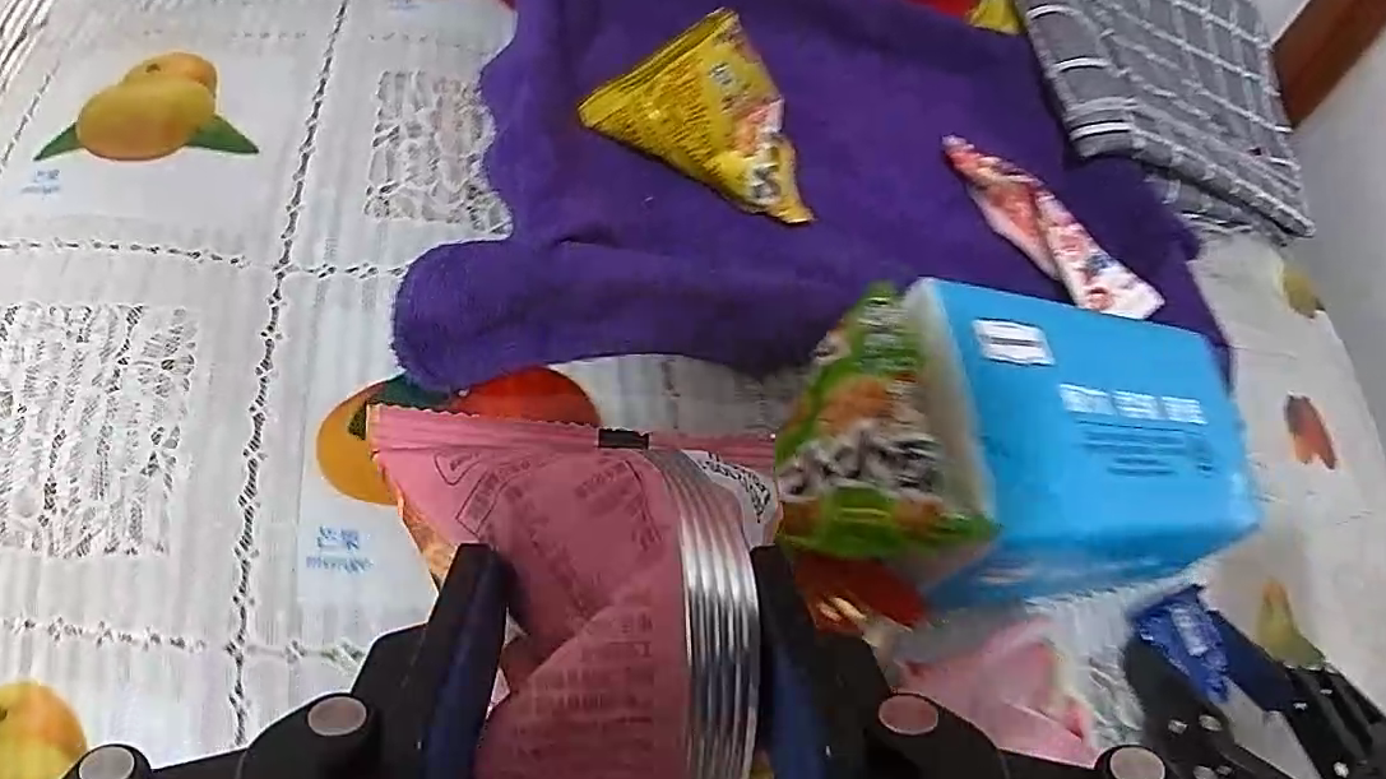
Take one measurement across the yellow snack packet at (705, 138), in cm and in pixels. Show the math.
Real size: about 6.7 cm
Edge pixels: (651, 56), (752, 211)
Size in the image = sqrt((752 - 651)^2 + (211 - 56)^2) = 185 px
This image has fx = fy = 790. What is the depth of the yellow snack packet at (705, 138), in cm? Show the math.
Distance = focal length * real size / size in the image = 790 * 6.7 / 185 = 28.6 cm
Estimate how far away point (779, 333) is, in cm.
24.6
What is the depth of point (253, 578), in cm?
18.4
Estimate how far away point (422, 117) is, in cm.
27.9
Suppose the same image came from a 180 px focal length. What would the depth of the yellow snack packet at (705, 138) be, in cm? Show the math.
Distance = focal length * real size / size in the image = 180 * 6.7 / 185 = 6.5 cm
